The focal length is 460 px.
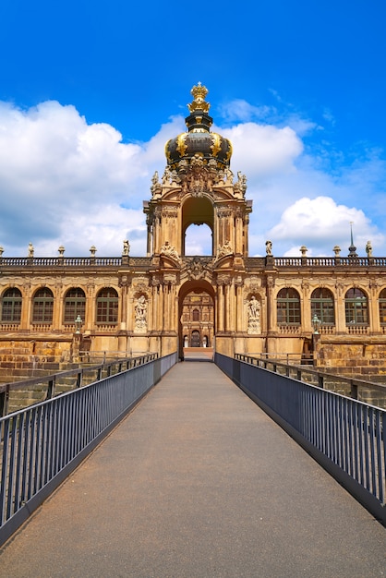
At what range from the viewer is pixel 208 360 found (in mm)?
38812

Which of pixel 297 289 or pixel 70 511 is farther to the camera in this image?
pixel 297 289

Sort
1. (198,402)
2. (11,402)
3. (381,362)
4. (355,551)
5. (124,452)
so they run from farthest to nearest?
(381,362) → (11,402) → (198,402) → (124,452) → (355,551)

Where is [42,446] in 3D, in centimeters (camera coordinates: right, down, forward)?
(-172, 179, 522)

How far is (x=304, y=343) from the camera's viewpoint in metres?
37.5

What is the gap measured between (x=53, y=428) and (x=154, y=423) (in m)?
4.70

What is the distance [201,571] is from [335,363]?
2903cm

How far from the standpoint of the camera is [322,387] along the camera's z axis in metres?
8.16

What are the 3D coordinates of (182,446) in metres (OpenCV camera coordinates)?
(-0.19, 2.75, 7.99)

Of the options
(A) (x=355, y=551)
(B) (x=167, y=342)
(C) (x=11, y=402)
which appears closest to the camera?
(A) (x=355, y=551)

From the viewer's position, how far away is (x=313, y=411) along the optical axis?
749 cm

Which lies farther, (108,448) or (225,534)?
(108,448)

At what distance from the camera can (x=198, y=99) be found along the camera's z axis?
47.6 m

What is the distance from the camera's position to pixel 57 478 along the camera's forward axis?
573 cm

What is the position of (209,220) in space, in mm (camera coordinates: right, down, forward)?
(1593, -6781, 45125)

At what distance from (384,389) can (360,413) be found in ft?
1.84

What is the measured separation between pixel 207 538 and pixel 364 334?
36.3 meters

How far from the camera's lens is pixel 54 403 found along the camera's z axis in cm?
573

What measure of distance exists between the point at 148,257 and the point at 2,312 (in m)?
13.9

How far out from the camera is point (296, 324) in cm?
3838

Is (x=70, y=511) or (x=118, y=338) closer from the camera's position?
(x=70, y=511)

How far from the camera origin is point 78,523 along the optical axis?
15.3ft

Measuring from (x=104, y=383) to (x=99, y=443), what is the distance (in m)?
1.13
